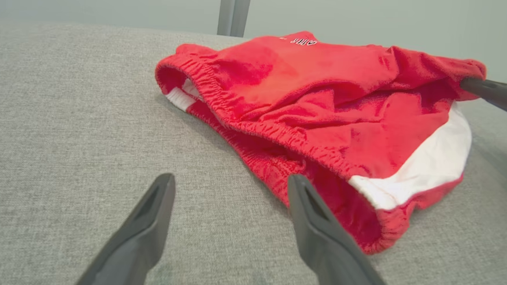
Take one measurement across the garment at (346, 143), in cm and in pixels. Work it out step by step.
True size ≈ 20.0 cm
Edge pixels: (201, 119), (464, 164)
Size in the image = √((464 − 201)² + (164 − 119)²) = 267 px
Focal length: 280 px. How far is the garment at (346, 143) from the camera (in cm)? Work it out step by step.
Distance = focal length × true size ÷ size in the image = 280 × 20.0 ÷ 267 = 21.0 cm
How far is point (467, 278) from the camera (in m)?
0.161
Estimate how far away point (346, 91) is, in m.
0.225
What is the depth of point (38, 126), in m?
0.187
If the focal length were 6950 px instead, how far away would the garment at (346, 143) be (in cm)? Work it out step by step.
Distance = focal length × true size ÷ size in the image = 6950 × 20.0 ÷ 267 = 520.6 cm
